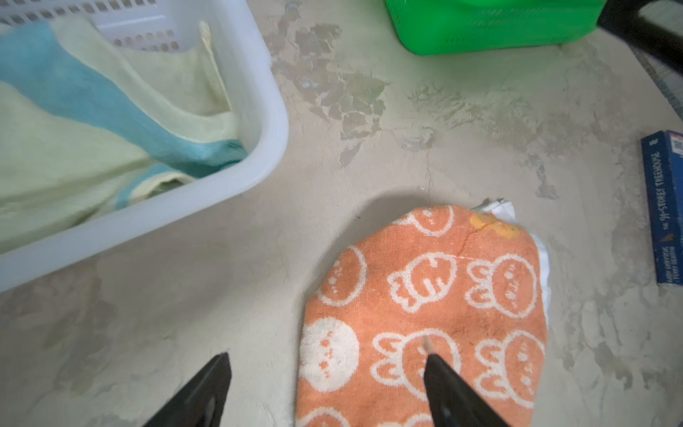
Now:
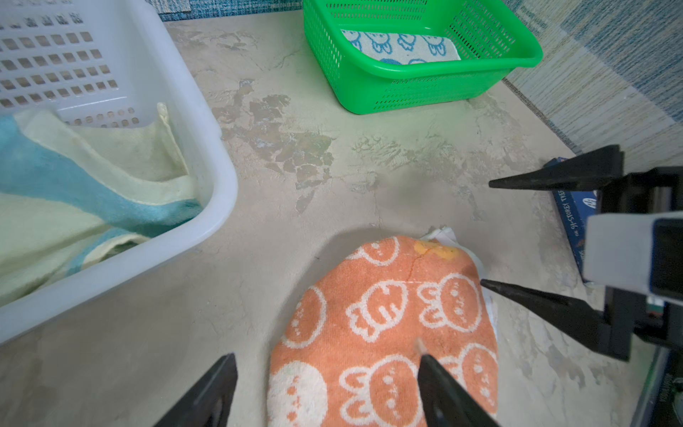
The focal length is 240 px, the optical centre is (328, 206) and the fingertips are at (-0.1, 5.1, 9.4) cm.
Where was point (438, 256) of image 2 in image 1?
[496, 233]
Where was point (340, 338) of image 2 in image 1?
[378, 304]
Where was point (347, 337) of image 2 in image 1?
[386, 303]
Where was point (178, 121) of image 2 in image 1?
[222, 47]
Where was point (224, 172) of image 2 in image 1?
[274, 111]
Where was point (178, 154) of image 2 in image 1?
[221, 87]
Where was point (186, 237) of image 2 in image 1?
[233, 182]
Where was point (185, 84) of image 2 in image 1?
[234, 3]
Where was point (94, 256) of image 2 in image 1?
[140, 191]
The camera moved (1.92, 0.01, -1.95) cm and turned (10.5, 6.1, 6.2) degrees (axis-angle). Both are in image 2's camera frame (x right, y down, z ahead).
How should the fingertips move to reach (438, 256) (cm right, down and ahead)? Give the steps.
Match in image 1: (496, 233)
Lens distortion: small
Without the rotation = (496, 233) rotated by (-10.5, -6.1, -6.2) degrees = (469, 259)
Shift in x = 469 - 438 = 31 px
Pixels from centre = 469 - 328 = 141 px
Depth = (focal length · move right - pixels from centre · move ahead) / shift = (240 · 1.92 - 141 · (-1.95)) / 31 = (460.8 - (-274.95)) / 31 = 735.75 / 31 = 23.7 cm
Right of the camera ≈ 10.9 cm
Down from the camera ≈ 4.6 cm
From the fingertips = (right, down, depth) - fingertips = (10.9, 4.6, 23.7) - (-0.1, 5.1, 9.4) = (11.0, -0.5, 14.3) cm
Would the fingertips close on that exact spot? no
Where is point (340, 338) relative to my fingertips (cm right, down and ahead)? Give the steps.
Match in image 1: (378, 304)
Lens distortion: small
Without the rotation = (378, 304) rotated by (-10.5, -6.1, -6.2) degrees = (369, 352)
Shift in x = 369 - 340 = 29 px
Pixels from centre = 369 - 328 = 41 px
Depth = (focal length · move right - pixels from centre · move ahead) / shift = (240 · 1.92 - 41 · (-1.95)) / 29 = (460.8 - (-79.95)) / 29 = 540.75 / 29 = 18.6 cm
Right of the camera ≈ 1.0 cm
Down from the camera ≈ 9.6 cm
From the fingertips = (right, down, depth) - fingertips = (1.0, 9.6, 18.6) - (-0.1, 5.1, 9.4) = (1.1, 4.5, 9.2) cm
Would the fingertips close on that exact spot? no
